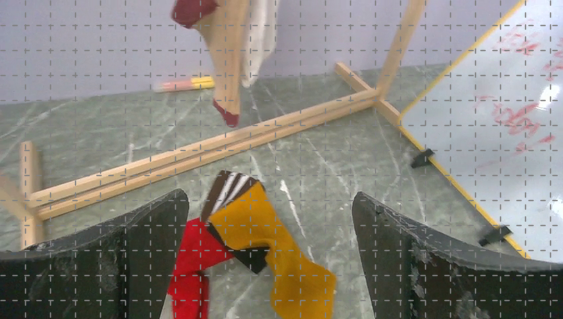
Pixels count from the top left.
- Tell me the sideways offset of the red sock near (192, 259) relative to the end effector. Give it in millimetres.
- Left 96 millimeters.
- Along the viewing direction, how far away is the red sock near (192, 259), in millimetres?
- Roughly 331 millimeters.
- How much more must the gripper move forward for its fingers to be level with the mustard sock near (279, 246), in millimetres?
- Roughly 52 millimeters.
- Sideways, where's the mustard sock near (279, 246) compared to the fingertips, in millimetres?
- Right 4 millimeters.
